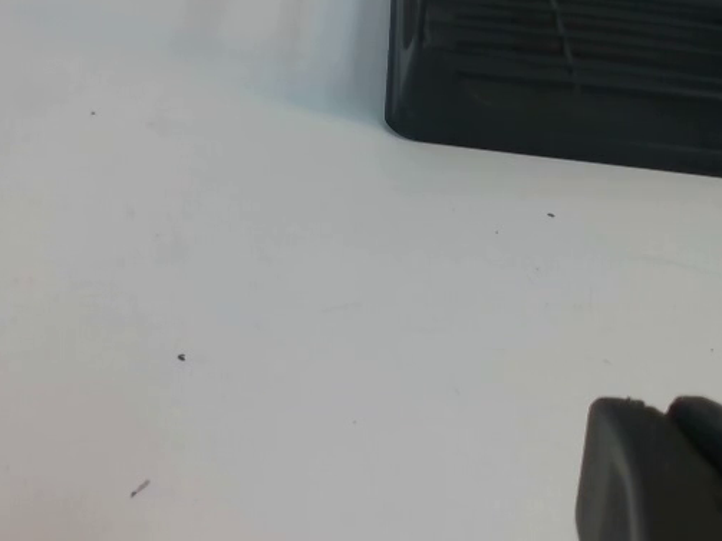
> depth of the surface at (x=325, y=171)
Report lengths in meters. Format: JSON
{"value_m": 0.38}
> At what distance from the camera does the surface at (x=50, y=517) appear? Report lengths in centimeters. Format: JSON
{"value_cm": 26}
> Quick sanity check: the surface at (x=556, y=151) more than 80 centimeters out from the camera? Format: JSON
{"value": false}
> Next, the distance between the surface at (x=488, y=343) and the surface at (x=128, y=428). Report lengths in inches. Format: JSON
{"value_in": 5}
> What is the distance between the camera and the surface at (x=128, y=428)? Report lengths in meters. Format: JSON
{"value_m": 0.28}
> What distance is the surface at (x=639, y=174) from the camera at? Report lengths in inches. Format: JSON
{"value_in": 16}
